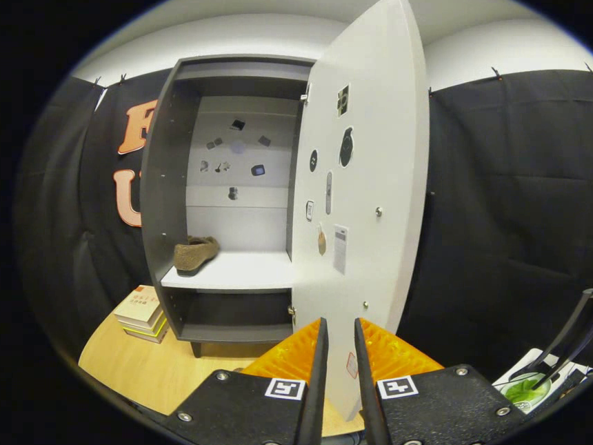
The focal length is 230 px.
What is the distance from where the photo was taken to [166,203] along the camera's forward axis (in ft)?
1.722

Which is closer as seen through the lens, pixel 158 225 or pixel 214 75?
pixel 214 75

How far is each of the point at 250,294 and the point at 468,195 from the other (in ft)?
3.254

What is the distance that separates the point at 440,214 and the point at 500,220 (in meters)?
0.304

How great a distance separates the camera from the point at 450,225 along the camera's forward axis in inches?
33.09

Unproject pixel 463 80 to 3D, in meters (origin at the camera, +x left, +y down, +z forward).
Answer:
(-0.820, -0.893, 0.703)

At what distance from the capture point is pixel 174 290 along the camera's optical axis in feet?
1.779

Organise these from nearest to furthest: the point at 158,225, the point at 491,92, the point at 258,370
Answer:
the point at 258,370
the point at 158,225
the point at 491,92

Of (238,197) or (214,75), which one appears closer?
(214,75)

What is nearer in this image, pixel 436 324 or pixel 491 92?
pixel 491 92

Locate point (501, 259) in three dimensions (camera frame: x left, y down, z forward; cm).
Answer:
(-78.8, 16.5, 60.0)

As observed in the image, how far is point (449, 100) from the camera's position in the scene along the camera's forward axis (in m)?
0.779

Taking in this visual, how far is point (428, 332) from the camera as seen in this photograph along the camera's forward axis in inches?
35.09

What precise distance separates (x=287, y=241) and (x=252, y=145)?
1.285 ft

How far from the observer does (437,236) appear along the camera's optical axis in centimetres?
90.2

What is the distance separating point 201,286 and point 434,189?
1038 mm

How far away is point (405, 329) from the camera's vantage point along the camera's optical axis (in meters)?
1.023

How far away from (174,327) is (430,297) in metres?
1.088

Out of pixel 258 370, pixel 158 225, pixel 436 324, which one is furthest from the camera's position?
pixel 436 324

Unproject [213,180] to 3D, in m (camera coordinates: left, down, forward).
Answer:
(0.281, -0.158, 0.709)

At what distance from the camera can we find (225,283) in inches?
18.87

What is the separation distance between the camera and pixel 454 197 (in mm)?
819

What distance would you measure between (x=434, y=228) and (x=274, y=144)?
82.3 cm
